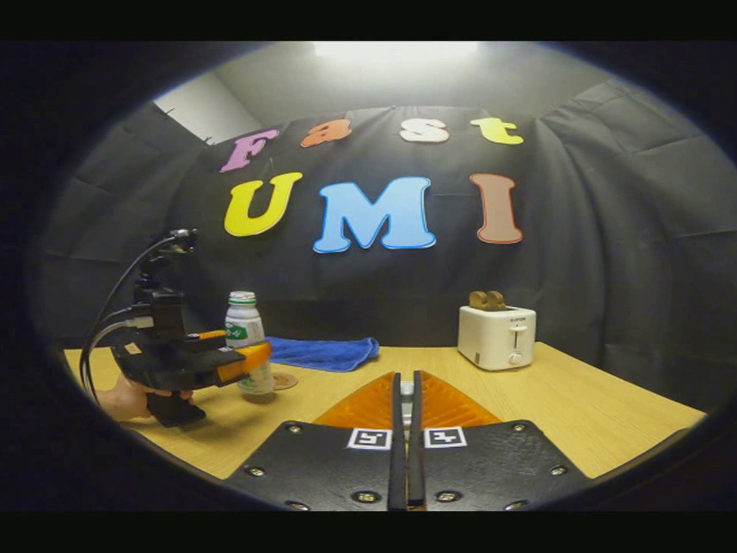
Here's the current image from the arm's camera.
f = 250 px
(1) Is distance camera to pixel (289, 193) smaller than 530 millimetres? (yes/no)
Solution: No
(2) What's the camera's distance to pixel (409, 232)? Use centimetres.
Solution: 75.0 centimetres
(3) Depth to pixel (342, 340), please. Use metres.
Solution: 0.784 metres
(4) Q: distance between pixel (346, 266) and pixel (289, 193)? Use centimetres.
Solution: 40.3 centimetres
